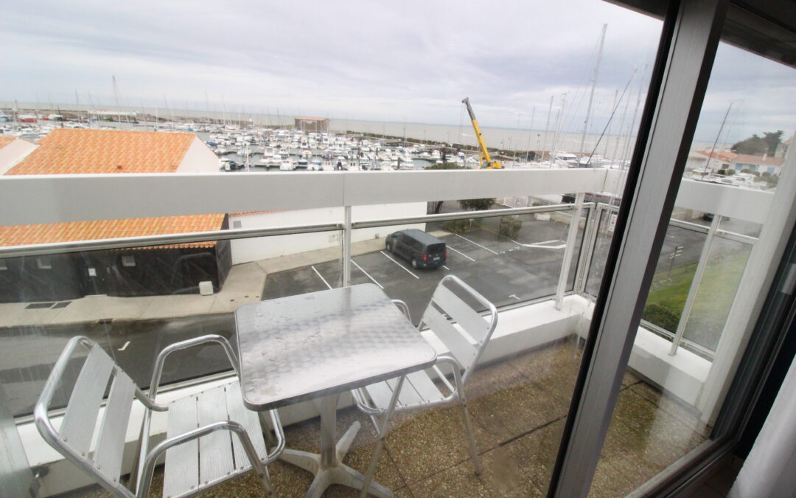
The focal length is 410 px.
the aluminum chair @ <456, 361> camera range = 1.38 m
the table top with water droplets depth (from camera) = 1.16 m
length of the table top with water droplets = 0.51 m
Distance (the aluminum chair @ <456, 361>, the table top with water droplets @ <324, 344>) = 0.47 m
